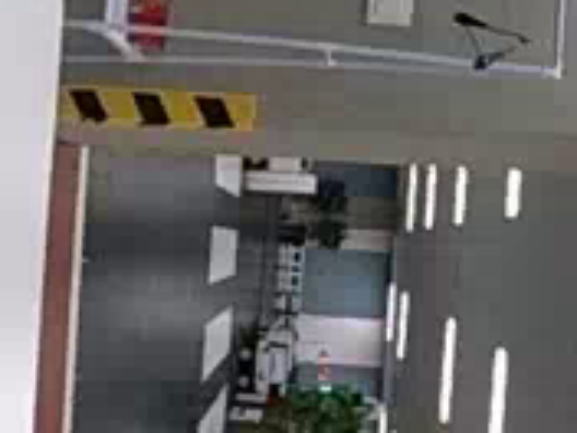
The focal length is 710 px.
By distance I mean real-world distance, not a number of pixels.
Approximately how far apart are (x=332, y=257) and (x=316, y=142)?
28.284 feet

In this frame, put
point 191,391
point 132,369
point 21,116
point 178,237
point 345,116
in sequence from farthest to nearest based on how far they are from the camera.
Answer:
point 191,391 > point 178,237 > point 132,369 > point 345,116 > point 21,116

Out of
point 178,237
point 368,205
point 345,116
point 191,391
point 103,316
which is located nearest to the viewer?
point 345,116

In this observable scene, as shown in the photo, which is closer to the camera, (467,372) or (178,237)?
(178,237)

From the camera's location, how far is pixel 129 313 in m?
3.873

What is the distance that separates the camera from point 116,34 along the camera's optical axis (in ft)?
5.745

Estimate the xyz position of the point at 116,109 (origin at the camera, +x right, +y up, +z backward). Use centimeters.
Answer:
(-50.6, 31.1, -206.9)

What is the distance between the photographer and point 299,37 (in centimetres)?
202.8

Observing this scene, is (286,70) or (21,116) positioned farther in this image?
(286,70)

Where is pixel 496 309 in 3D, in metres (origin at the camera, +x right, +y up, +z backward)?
(1.894, -0.860, -6.567)

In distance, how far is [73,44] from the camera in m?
2.003

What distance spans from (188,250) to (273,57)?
3.637m

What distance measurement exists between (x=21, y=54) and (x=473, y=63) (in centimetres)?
143.1

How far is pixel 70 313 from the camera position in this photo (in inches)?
113.25

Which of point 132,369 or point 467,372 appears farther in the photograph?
point 467,372

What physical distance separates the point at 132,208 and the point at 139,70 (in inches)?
76.00

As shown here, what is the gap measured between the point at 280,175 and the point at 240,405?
293.9 cm

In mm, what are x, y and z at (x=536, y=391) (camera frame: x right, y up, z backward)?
(1817, -1297, -5271)

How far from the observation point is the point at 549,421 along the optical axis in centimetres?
495.8

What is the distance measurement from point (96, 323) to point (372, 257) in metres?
7.796

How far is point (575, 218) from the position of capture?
4770mm

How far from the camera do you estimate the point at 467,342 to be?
24.350ft

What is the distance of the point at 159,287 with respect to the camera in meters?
4.550
